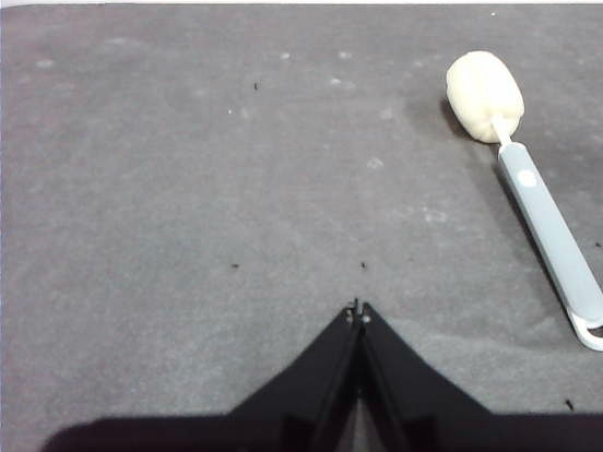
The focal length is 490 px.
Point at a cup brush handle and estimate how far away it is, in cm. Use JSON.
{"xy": [583, 300], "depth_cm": 25.2}
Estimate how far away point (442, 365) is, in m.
0.23
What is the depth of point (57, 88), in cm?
45.0
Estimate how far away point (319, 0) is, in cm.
68.9
